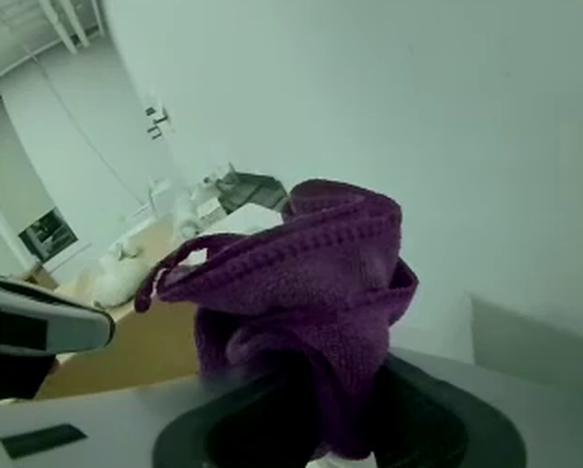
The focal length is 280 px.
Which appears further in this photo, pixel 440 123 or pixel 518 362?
pixel 518 362

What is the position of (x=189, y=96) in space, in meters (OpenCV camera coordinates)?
(-0.358, -0.451, 0.875)

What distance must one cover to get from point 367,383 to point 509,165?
0.599 ft

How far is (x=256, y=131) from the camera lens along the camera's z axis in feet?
1.783

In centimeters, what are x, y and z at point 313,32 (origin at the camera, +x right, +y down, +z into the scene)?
(1.6, -21.0, 25.1)

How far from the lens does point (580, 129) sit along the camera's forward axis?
0.344 feet

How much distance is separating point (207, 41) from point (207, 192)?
423 millimetres

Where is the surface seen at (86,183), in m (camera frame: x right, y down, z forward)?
(-2.555, -0.558, 3.174)

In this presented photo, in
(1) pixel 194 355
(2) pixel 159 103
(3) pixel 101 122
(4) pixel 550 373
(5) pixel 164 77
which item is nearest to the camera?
(4) pixel 550 373

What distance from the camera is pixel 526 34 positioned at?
0.102 m

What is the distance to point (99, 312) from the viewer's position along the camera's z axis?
0.186 m

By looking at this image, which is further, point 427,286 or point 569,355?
point 427,286

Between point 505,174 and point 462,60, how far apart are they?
0.092 meters

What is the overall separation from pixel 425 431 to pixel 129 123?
4044mm

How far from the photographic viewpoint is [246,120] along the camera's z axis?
0.559 metres

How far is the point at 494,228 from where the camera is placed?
0.671 feet

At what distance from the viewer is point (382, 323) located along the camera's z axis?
0.095 metres

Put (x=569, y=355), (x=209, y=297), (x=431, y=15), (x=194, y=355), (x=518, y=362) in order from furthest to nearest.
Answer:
(x=194, y=355), (x=518, y=362), (x=569, y=355), (x=431, y=15), (x=209, y=297)

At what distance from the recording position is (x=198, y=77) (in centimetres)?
67.9

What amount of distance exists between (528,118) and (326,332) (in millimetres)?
181

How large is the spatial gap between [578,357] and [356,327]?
0.292m

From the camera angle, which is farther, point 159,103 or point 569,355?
point 159,103

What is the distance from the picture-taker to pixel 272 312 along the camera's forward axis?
0.315 ft
